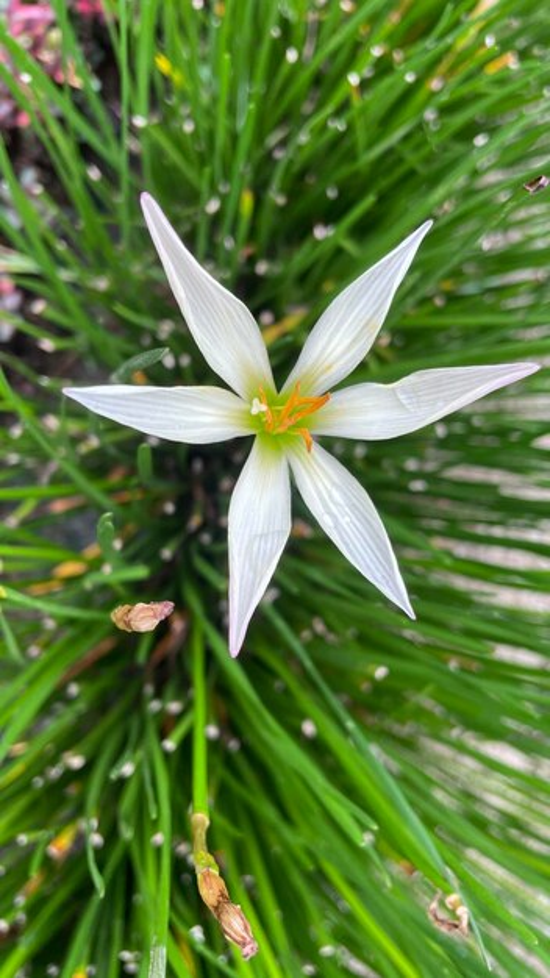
What's the camera's distance to the white star-shaped flower at x=294, y=414? Round it.
approx. 0.22 m
The white petal at x=411, y=400 and the flower center at x=288, y=413: distance? Round it.
approx. 0.02 m
I'd like the distance from the camera to the dried brown bud at x=227, y=911. Round it.
approx. 0.20 m
depth of the flower center at x=288, y=413
Round it.
approx. 0.21 m
Is the spot at x=361, y=513 more than 0.1 m from where the picture was taken? Answer yes or no.
yes
How far is the dried brown bud at x=227, y=911 from the white star-shaped flower at x=294, y=414? Round it.
approx. 0.08 m
What's the length of the vector from the spot at x=361, y=513 to the spot at x=358, y=402? Round it.
approx. 0.02 m
